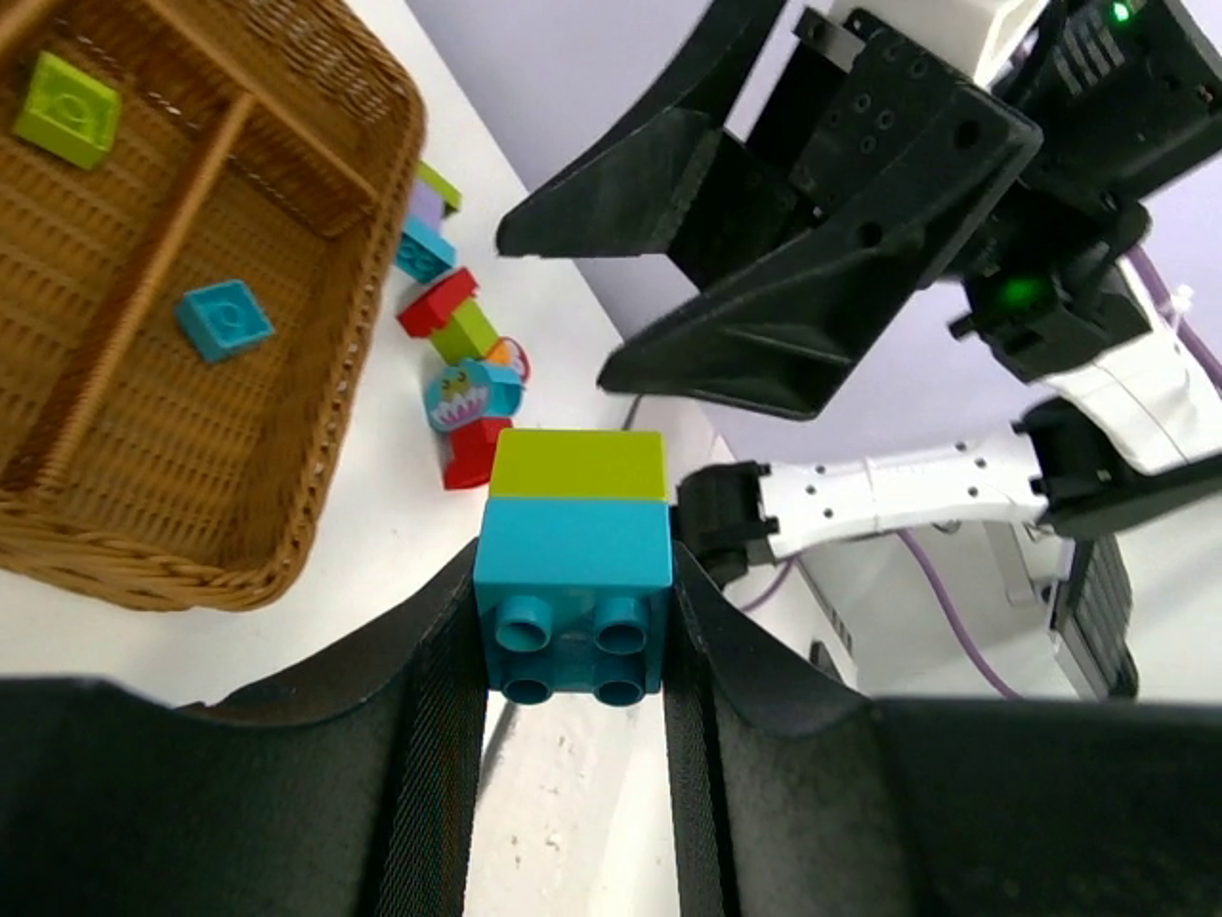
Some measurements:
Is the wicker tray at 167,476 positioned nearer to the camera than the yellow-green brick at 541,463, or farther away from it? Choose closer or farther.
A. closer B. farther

B. farther

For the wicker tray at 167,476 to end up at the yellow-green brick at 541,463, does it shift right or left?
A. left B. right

B. right

